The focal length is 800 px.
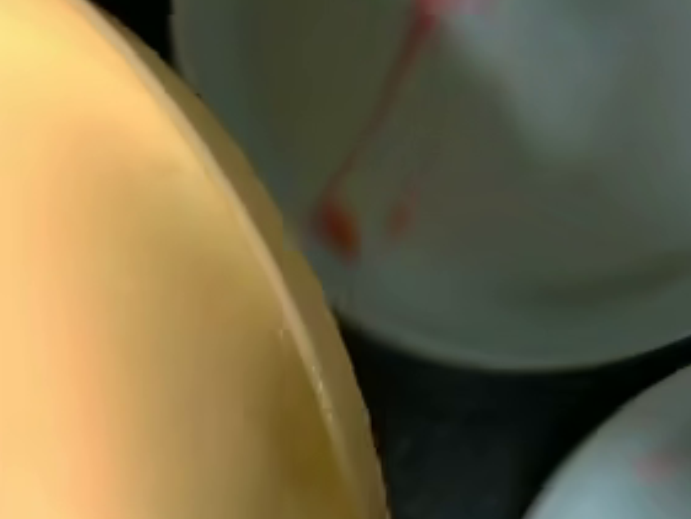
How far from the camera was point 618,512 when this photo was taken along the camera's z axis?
215mm

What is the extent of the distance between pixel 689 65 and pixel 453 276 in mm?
97

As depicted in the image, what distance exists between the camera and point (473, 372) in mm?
227

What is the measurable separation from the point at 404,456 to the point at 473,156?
0.09 metres

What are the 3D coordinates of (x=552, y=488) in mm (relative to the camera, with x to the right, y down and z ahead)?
(57, 63, 217)

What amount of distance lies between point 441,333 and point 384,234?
0.107ft

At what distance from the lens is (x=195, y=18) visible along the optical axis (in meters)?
0.24

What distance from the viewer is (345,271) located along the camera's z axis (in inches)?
9.00

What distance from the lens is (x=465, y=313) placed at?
0.23 metres

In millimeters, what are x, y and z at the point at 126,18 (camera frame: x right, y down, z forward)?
(-69, -76, 257)

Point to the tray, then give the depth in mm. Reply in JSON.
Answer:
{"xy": [441, 436], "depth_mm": 224}

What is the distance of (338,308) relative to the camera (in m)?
0.23

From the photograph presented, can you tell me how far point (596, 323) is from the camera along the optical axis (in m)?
0.23

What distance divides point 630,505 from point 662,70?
12.8 centimetres

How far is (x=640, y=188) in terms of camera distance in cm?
23.3
